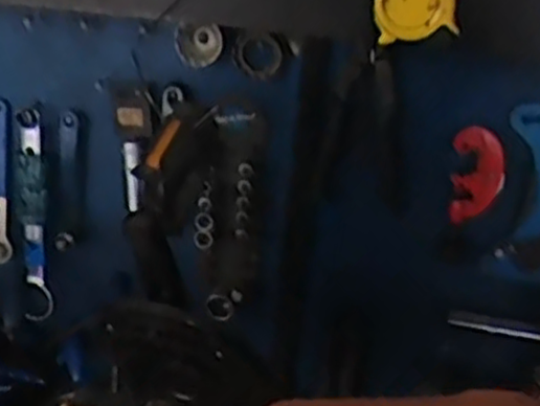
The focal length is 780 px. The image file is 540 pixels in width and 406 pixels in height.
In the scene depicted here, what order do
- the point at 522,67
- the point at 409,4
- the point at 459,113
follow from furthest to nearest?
the point at 459,113 → the point at 522,67 → the point at 409,4

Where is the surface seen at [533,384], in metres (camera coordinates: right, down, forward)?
(0.288, 0.199, 0.840)

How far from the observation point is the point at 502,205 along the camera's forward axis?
821mm

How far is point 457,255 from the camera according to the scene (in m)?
0.85

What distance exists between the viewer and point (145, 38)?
828 mm

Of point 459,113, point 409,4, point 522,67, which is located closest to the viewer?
point 409,4

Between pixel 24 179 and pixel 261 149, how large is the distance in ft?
0.91

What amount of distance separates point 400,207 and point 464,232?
0.242 feet

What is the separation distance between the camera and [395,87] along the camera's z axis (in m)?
0.80

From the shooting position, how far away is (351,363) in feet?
3.07

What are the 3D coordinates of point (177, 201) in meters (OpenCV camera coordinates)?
(-0.073, -0.001, 0.616)

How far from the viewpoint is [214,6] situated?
61.7 centimetres

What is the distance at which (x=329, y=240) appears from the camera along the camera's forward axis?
35.13 inches

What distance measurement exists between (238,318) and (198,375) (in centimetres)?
26.0

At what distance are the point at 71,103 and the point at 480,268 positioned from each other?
49.0 centimetres

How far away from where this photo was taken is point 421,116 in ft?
2.61

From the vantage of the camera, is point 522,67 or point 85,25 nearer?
point 522,67

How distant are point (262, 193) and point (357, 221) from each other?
0.11 meters

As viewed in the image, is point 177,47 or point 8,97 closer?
point 177,47

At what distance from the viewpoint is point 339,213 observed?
34.34 inches

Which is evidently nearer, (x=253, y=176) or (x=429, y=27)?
(x=429, y=27)

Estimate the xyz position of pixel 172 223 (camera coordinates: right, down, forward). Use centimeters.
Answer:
(-7.7, 1.6, 61.3)

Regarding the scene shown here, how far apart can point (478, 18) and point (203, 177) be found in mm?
282
